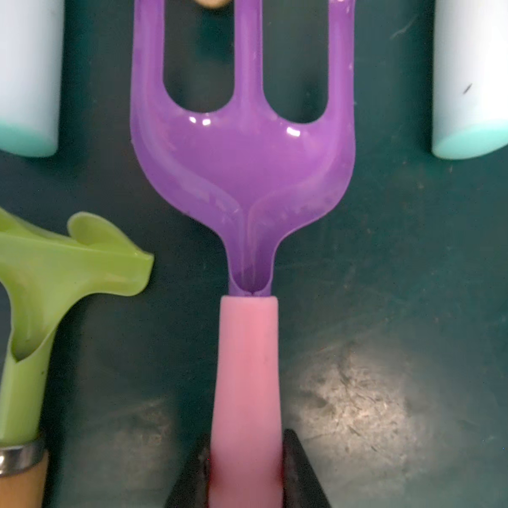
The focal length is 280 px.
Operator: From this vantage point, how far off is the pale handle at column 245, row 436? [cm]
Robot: 7.5 cm
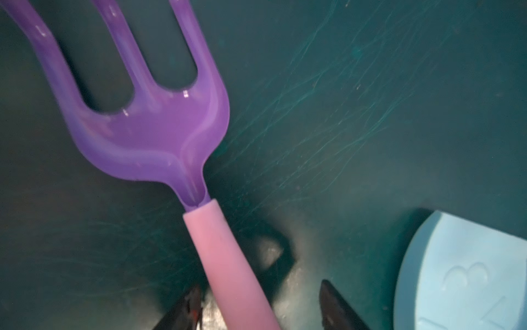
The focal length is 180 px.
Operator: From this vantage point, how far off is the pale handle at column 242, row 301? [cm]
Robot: 8.6 cm
